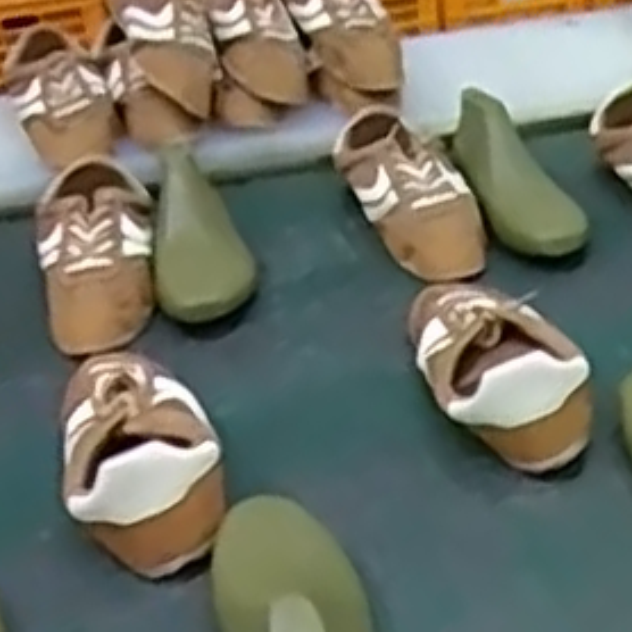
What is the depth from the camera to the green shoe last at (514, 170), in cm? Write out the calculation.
Edge pixels: (462, 89), (581, 250)
Actual span across the line of sight ≈ 19.2 cm
Span in the image = √((581 - 462)² + (250 - 89)²) = 200 px
Focal length ≈ 1330 px
Depth = focal length × actual span / span in the image = 1330 × 19.2 / 200 = 127.7 cm
